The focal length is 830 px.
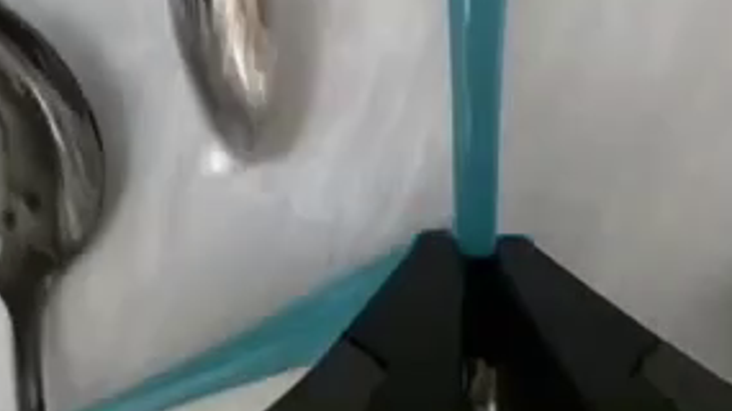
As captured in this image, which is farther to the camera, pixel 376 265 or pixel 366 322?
pixel 376 265

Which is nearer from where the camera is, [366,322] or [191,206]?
[366,322]

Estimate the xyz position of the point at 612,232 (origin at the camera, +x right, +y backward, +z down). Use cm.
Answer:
(4.4, -14.6, 0.5)

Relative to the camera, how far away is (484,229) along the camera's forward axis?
0.109 meters

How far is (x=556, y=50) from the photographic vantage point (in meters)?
0.144

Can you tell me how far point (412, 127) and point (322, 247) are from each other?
27mm

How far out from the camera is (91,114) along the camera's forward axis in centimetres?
14.2

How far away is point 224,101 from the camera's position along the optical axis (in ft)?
0.474

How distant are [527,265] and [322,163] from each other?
0.200 ft

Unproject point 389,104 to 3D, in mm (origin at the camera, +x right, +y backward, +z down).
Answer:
(4, -147, -18)

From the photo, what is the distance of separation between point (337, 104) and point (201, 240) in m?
0.034

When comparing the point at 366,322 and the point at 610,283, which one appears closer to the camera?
the point at 366,322

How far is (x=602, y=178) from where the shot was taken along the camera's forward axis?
14.6 centimetres

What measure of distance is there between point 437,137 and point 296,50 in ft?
0.097

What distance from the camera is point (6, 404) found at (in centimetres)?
15.5

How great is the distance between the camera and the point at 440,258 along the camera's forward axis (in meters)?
0.098

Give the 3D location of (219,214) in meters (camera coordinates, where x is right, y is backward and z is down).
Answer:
(-0.026, -0.151, 0.001)

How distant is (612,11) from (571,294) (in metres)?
0.074

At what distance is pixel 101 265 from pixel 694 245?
10.5 centimetres

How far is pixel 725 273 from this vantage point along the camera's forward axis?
146 millimetres

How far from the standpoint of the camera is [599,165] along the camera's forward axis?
0.145 m
